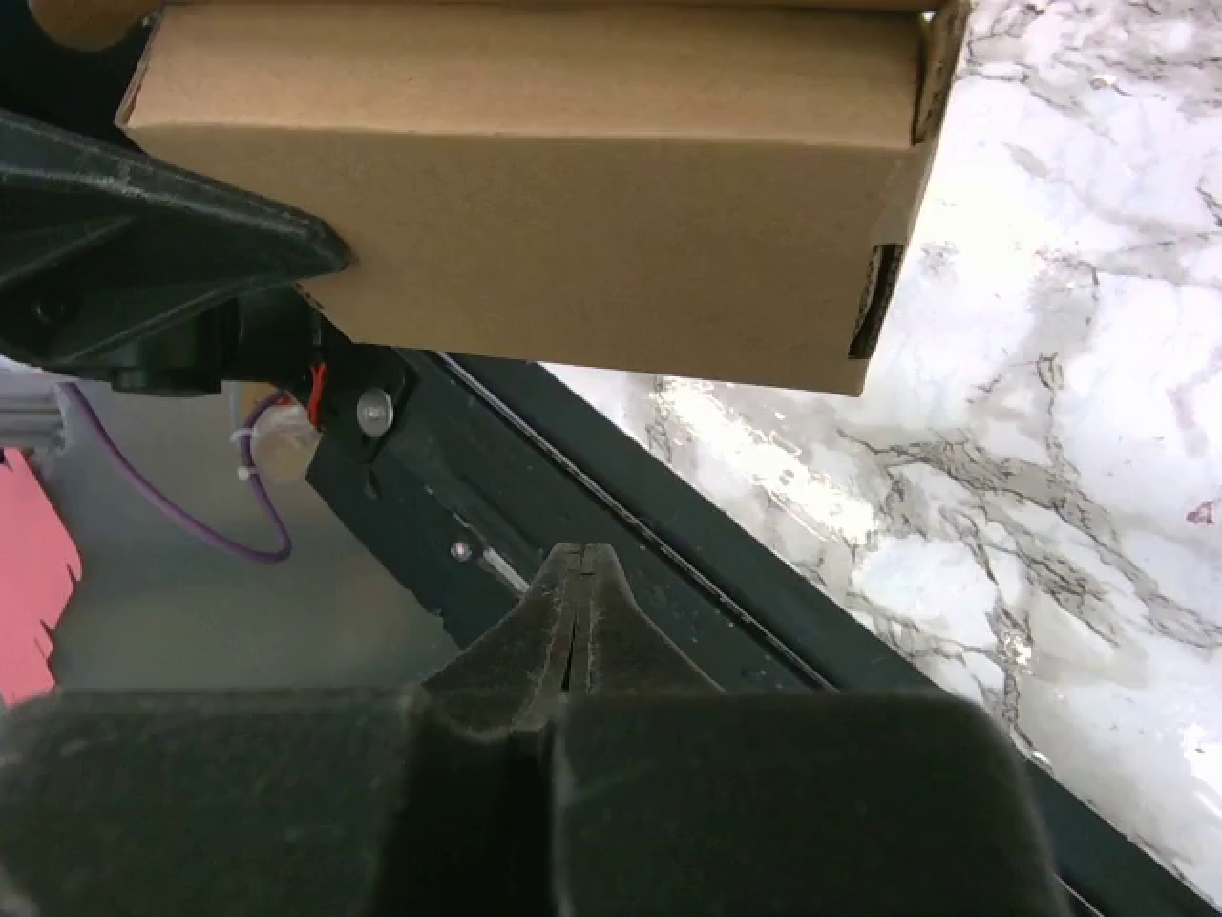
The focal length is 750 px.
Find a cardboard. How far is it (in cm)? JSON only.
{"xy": [655, 190], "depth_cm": 11.4}
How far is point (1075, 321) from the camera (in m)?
0.270
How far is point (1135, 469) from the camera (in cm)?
26.3
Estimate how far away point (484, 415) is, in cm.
41.7
